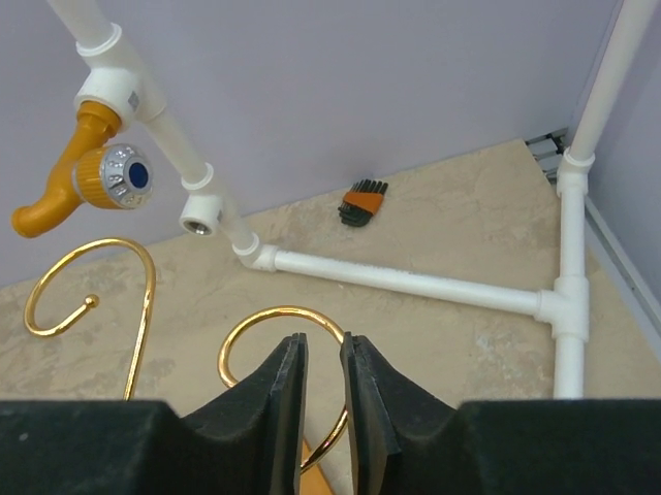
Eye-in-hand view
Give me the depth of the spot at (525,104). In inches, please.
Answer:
Approximately 21.9 in.
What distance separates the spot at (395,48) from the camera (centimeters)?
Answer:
Roughly 46.0 cm from the viewpoint.
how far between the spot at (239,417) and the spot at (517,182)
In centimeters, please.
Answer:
Straight line: 56.5 cm.
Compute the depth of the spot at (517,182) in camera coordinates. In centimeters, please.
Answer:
Depth: 56.8 cm.
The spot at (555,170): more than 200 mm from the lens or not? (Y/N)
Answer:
Y
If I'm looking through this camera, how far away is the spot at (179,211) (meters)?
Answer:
Depth: 0.589 m.
